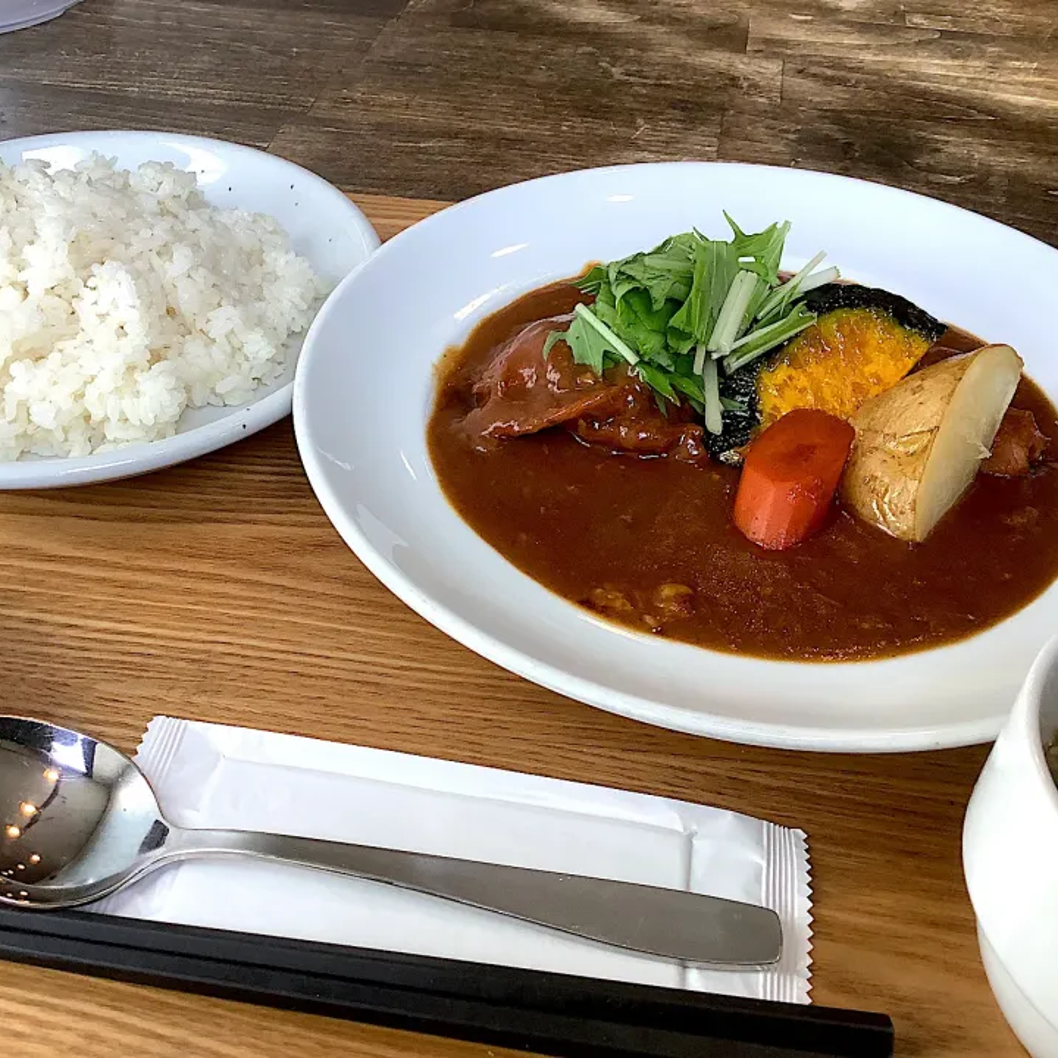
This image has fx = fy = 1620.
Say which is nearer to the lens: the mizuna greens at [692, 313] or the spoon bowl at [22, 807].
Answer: the spoon bowl
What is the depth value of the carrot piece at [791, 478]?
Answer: around 36.9 centimeters
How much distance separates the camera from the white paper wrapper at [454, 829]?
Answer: around 32.2 centimeters
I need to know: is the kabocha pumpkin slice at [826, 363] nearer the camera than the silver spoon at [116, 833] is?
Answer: no
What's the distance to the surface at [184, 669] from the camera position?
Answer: around 35.7 centimeters
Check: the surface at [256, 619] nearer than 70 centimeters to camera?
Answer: yes
